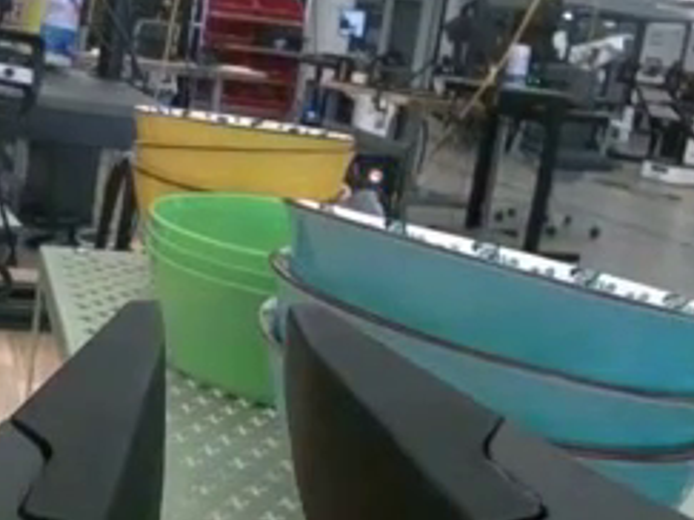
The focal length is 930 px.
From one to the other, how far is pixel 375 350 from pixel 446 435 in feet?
0.06

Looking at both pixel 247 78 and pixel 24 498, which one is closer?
pixel 24 498

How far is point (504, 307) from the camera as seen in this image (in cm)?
22.6

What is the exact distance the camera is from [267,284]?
13.00 inches

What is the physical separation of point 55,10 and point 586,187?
4496mm

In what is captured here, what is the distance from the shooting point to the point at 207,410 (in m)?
0.33

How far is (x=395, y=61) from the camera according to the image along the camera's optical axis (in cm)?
504.8

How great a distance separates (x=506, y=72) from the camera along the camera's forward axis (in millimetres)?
5107

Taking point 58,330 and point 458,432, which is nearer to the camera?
point 458,432

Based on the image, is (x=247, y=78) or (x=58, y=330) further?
(x=247, y=78)

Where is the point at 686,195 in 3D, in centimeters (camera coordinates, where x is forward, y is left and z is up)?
(589.8, -189.9, 38.9)

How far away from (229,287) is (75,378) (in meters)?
0.25

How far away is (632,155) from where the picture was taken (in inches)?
225.14

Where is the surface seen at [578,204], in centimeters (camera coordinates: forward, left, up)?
(549.4, -122.3, 31.9)

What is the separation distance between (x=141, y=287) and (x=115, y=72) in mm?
1344

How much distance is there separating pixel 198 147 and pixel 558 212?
4948mm

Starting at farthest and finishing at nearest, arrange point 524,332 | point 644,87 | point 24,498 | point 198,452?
point 644,87, point 198,452, point 524,332, point 24,498

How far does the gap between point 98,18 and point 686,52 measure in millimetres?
4614

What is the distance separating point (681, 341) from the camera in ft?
0.77

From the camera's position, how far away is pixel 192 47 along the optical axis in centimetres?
471.0

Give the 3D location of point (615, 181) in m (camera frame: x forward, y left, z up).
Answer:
(5.836, -1.504, 0.470)

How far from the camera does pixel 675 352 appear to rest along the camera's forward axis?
0.24 meters

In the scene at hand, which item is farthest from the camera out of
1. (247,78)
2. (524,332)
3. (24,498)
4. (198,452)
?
(247,78)
